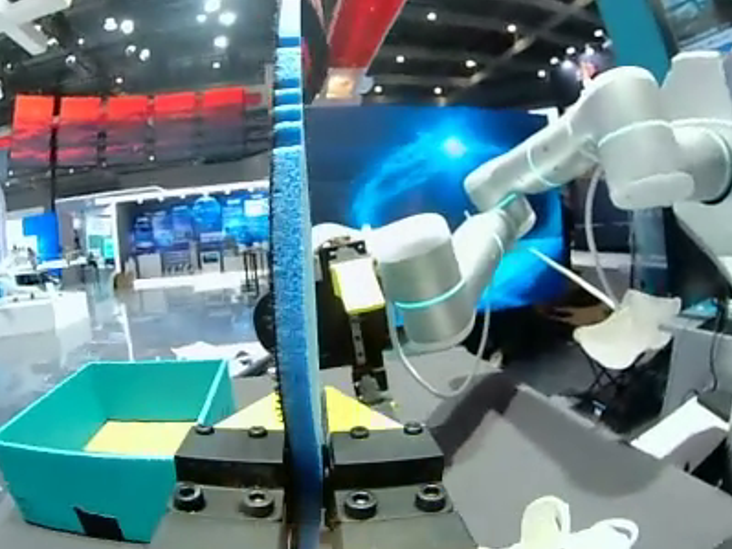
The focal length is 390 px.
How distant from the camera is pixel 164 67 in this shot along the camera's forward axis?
4.938 metres

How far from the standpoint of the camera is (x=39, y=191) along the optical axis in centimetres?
478.6

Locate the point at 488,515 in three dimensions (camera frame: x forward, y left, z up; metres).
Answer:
(0.407, -0.162, -0.305)

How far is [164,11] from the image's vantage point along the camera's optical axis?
142.76 inches

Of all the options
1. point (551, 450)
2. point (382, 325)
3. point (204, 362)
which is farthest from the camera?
point (204, 362)

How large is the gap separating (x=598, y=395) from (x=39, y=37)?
265.16 inches

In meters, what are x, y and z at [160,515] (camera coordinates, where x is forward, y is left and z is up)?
(0.342, 0.229, -0.287)

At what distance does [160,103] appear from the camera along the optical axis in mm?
5425

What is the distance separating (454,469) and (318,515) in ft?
1.727

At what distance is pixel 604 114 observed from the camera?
406mm

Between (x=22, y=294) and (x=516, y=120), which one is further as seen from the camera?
(x=22, y=294)

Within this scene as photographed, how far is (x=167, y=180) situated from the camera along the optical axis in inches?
221.01

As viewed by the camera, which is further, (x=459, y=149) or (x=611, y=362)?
(x=459, y=149)

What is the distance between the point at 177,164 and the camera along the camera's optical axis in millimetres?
5645

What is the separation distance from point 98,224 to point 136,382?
6.268 metres

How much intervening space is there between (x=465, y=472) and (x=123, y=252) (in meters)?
6.536

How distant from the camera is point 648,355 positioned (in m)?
1.598

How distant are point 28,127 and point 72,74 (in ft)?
4.613

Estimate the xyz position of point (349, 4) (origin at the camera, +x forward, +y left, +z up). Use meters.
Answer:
(3.767, 0.124, 3.152)

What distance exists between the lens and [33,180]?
4705 millimetres

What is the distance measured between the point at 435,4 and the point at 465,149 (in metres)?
3.577

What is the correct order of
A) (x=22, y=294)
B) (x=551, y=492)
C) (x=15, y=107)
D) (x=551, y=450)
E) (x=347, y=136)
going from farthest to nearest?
(x=15, y=107)
(x=22, y=294)
(x=347, y=136)
(x=551, y=450)
(x=551, y=492)

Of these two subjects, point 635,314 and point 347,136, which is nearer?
point 635,314
